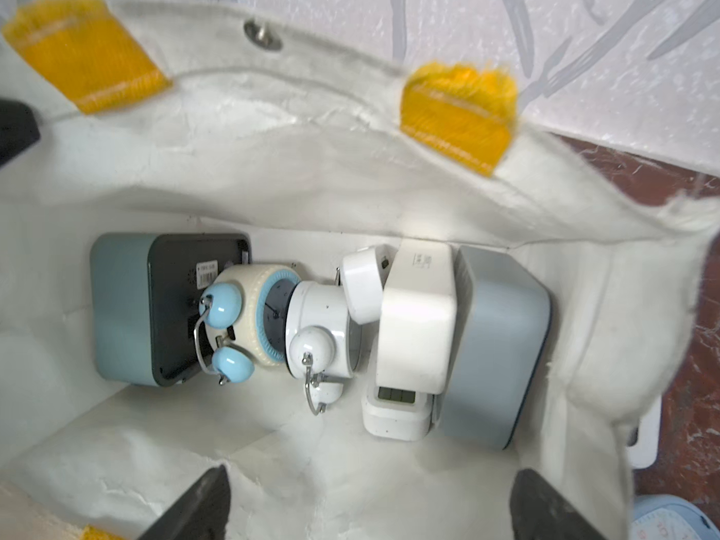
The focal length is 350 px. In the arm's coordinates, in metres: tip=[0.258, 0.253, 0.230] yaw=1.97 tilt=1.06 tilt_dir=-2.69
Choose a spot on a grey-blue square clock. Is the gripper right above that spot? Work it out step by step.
Grey-blue square clock: at (499, 349)
Where the gripper would land: (388, 514)
Offset right in the picture ~ 0.065 m
Offset up in the picture ~ 0.070 m
Picture right, in the arm's axes = (cos(yaw), sin(yaw)) = (cos(1.97), sin(1.97)) = (-0.389, 0.921)
Picture up, in the arm's axes = (-sin(yaw), cos(yaw)) = (-0.921, -0.389)
Move = offset right * picture right + offset up * picture up = 0.065 * (-0.389, 0.921) + 0.070 * (-0.921, -0.389) = (-0.090, 0.033) m
Target = tip + move = (0.258, 0.253) + (-0.090, 0.033) = (0.168, 0.286) m
Length of the move = sqrt((-0.090)**2 + 0.033**2) = 0.096 m
Lined up (within 0.02 m)? 0.096 >= 0.02, so no
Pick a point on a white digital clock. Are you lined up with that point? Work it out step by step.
White digital clock: at (414, 316)
Where the gripper would land: (388, 514)
Offset right in the picture ~ 0.020 m
Offset up in the picture ~ 0.095 m
Picture right, in the arm's axes = (cos(yaw), sin(yaw)) = (cos(1.97), sin(1.97)) = (-0.389, 0.921)
Picture up, in the arm's axes = (-sin(yaw), cos(yaw)) = (-0.921, -0.389)
Move = offset right * picture right + offset up * picture up = 0.020 * (-0.389, 0.921) + 0.095 * (-0.921, -0.389) = (-0.095, -0.019) m
Target = tip + move = (0.258, 0.253) + (-0.095, -0.019) = (0.163, 0.234) m
Length of the move = sqrt((-0.095)**2 + (-0.019)**2) = 0.097 m
Lined up (within 0.02 m)? 0.097 >= 0.02, so no
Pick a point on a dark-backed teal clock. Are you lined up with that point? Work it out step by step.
Dark-backed teal clock: at (125, 305)
Where the gripper would land: (388, 514)
Offset right in the picture ~ -0.162 m
Offset up in the picture ~ 0.101 m
Picture right, in the arm's axes = (cos(yaw), sin(yaw)) = (cos(1.97), sin(1.97)) = (-0.389, 0.921)
Picture up, in the arm's axes = (-sin(yaw), cos(yaw)) = (-0.921, -0.389)
Move = offset right * picture right + offset up * picture up = -0.162 * (-0.389, 0.921) + 0.101 * (-0.921, -0.389) = (-0.030, -0.188) m
Target = tip + move = (0.258, 0.253) + (-0.030, -0.188) = (0.228, 0.065) m
Length of the move = sqrt((-0.030)**2 + (-0.188)**2) = 0.190 m
Lined up (within 0.02 m)? 0.190 >= 0.02, so no
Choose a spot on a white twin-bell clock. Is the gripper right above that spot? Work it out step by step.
White twin-bell clock: at (318, 316)
Where the gripper would land: (388, 514)
Offset right in the picture ~ -0.053 m
Offset up in the picture ~ 0.124 m
Picture right, in the arm's axes = (cos(yaw), sin(yaw)) = (cos(1.97), sin(1.97)) = (-0.389, 0.921)
Picture up, in the arm's axes = (-sin(yaw), cos(yaw)) = (-0.921, -0.389)
Move = offset right * picture right + offset up * picture up = -0.053 * (-0.389, 0.921) + 0.124 * (-0.921, -0.389) = (-0.094, -0.097) m
Target = tip + move = (0.258, 0.253) + (-0.094, -0.097) = (0.164, 0.156) m
Length of the move = sqrt((-0.094)**2 + (-0.097)**2) = 0.135 m
Lined up (within 0.02 m)? 0.135 >= 0.02, so no
